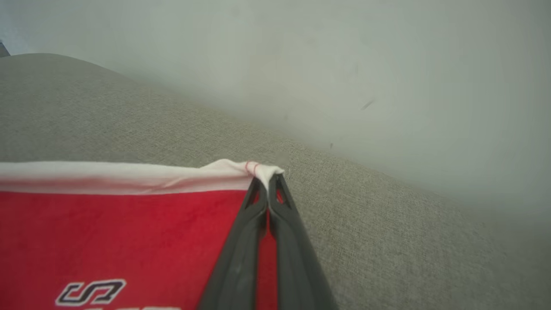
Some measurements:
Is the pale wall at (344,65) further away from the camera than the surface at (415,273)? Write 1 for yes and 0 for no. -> 1
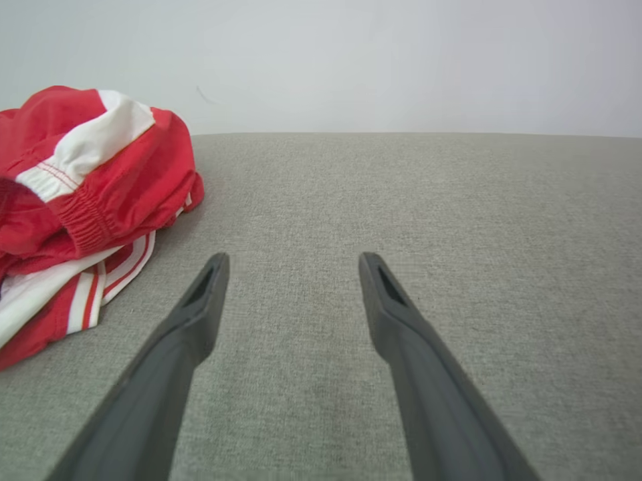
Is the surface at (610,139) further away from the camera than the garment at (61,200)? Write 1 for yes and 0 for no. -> 1
